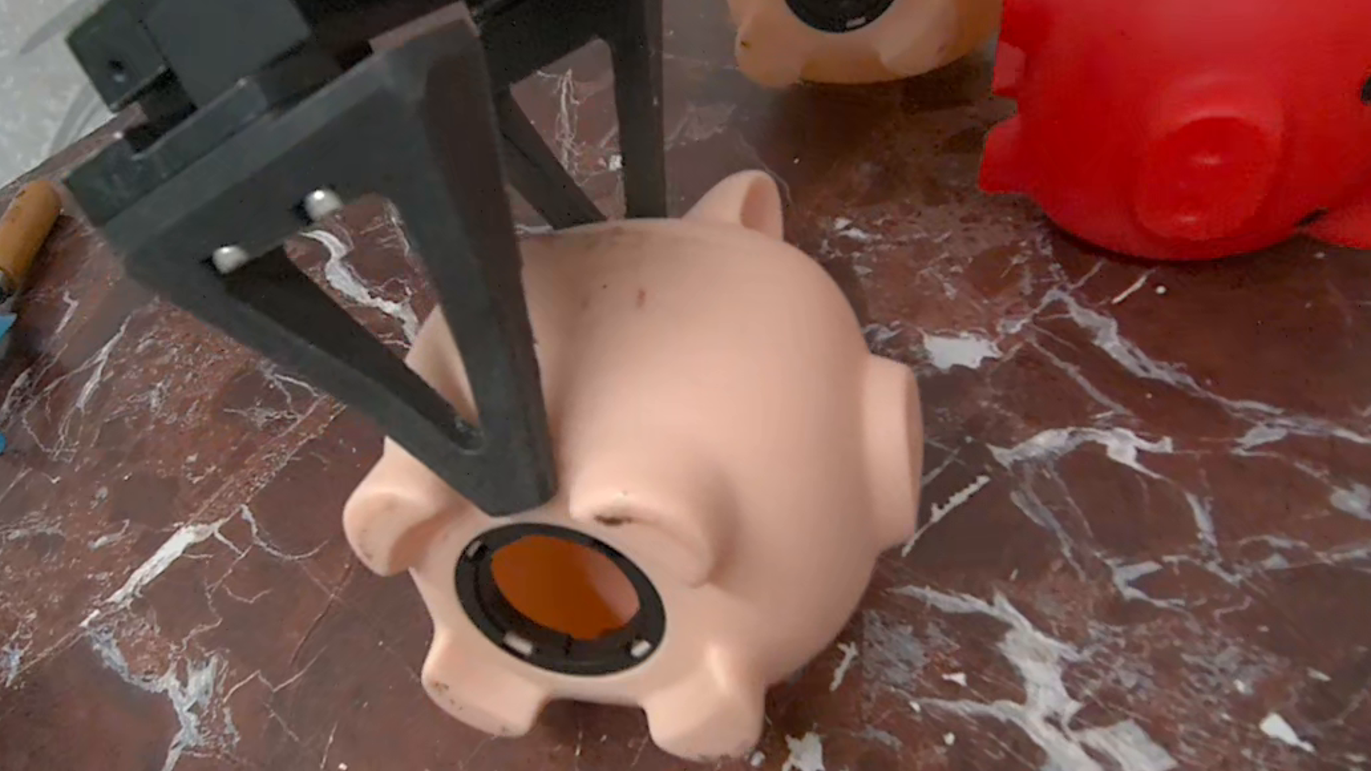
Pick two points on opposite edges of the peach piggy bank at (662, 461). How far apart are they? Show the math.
True size ~ 11.8 cm
Edges: (470, 723), (810, 261)
Apparent size = sqrt((810 - 470)**2 + (723 - 261)**2) = 574 px
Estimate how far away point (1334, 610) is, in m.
0.195
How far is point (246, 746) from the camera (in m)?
0.253
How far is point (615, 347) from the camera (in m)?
0.164
